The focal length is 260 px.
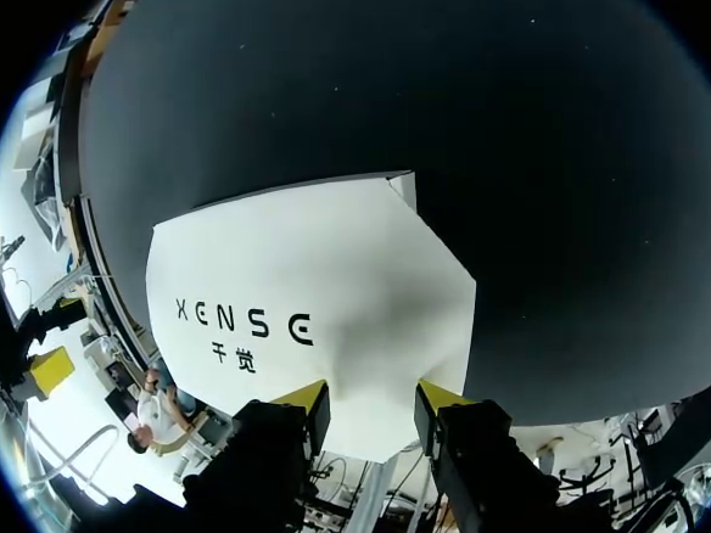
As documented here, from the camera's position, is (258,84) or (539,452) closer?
(258,84)

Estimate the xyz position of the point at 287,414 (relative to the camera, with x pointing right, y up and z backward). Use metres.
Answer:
(-0.023, -0.048, -0.073)

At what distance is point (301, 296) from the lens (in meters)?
0.12

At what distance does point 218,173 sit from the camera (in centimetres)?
16.8

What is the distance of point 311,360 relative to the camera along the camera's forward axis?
126 mm

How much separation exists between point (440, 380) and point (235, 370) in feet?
0.43

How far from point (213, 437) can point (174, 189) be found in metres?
3.35

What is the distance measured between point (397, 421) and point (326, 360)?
5.1cm

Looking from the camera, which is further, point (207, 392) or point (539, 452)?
point (539, 452)

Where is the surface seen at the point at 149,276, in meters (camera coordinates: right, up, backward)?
(-0.190, -0.005, -0.179)

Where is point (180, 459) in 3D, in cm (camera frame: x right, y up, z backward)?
(-218.1, -225.8, -187.3)

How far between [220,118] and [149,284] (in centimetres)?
15.6

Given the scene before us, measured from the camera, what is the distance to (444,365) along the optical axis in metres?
0.11

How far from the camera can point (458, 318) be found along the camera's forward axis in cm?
10.1

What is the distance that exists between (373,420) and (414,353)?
5.1 cm

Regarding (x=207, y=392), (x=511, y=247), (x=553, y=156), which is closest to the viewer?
(x=553, y=156)

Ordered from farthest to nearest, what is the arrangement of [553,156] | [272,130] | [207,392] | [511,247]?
[207,392], [272,130], [511,247], [553,156]

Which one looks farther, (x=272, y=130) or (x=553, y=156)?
(x=272, y=130)

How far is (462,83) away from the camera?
0.304 feet

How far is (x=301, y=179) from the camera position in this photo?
0.479 feet

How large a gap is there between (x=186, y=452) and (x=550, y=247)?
365.2 centimetres

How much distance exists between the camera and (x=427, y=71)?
0.10 meters

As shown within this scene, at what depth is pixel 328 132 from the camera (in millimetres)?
128
